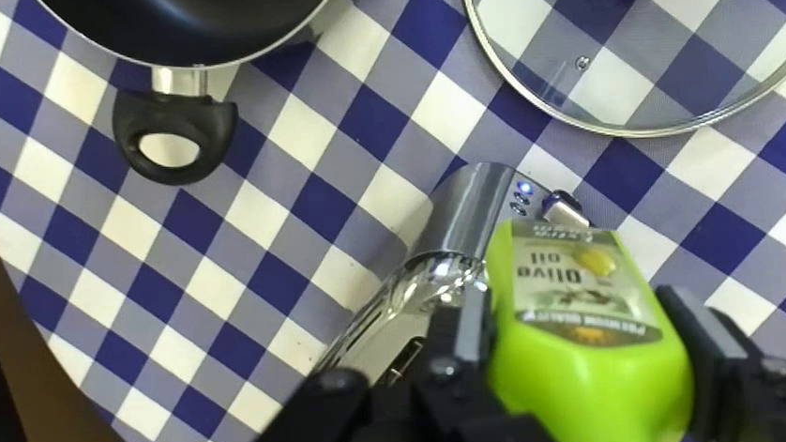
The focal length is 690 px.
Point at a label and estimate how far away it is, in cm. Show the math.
Position in the image: (579, 292)
Opposite edges: (514, 283), (640, 283)
Size in pixels = 640 - 514 = 126 px
True size: about 3.1 cm
Depth = focal length * true size / size in pixels = 690 * 3.1 / 126 = 17.0 cm
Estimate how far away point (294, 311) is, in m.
0.585
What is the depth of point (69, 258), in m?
0.606
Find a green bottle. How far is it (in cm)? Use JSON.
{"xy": [587, 359], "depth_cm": 13.4}
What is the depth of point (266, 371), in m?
0.611
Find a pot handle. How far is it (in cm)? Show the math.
Position in the image: (187, 115)
Opposite edges: (124, 156), (217, 101)
Size in pixels = sqrt((217 - 124)^2 + (156 - 101)^2) = 108 px
True size: about 7.0 cm
Depth = focal length * true size / size in pixels = 690 * 7.0 / 108 = 44.7 cm
